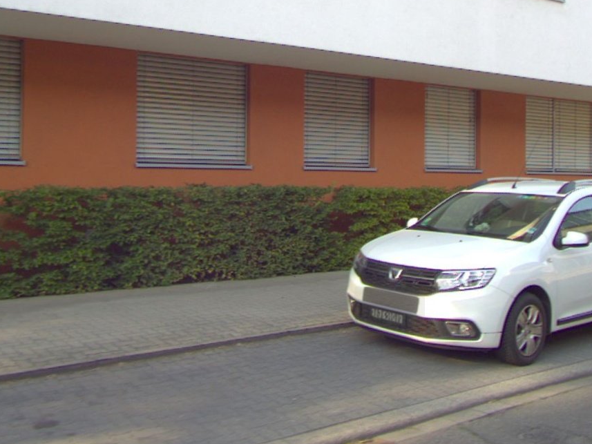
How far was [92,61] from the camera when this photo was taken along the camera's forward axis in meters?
8.91

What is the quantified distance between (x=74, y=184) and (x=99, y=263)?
1.07 meters

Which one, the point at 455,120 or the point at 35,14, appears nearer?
the point at 35,14

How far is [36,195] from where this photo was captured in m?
8.10

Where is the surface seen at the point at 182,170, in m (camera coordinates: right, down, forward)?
(-1.69, -0.71, 9.83)

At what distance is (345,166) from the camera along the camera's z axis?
1171 centimetres

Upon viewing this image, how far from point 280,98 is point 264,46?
1.66 metres

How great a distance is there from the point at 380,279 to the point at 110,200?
3.90 meters

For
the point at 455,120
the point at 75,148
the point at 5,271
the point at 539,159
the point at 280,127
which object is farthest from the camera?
the point at 539,159

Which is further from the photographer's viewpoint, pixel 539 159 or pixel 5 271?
pixel 539 159

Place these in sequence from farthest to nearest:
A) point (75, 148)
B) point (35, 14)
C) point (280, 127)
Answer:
1. point (280, 127)
2. point (75, 148)
3. point (35, 14)

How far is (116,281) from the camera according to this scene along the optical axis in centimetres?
868

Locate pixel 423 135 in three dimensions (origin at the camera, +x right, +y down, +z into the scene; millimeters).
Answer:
(2359, -1576, 13063)

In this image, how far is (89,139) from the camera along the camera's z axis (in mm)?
8938

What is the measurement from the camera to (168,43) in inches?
350

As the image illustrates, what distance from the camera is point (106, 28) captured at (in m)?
7.94

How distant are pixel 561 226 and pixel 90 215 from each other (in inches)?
210

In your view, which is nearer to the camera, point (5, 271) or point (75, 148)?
point (5, 271)

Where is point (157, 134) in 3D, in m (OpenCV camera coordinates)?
(-2.03, -1.21, 9.66)

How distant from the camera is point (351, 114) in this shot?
12.0 meters

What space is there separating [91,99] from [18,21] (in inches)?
64.6

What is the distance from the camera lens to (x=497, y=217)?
26.3 feet

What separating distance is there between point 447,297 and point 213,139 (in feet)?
17.7
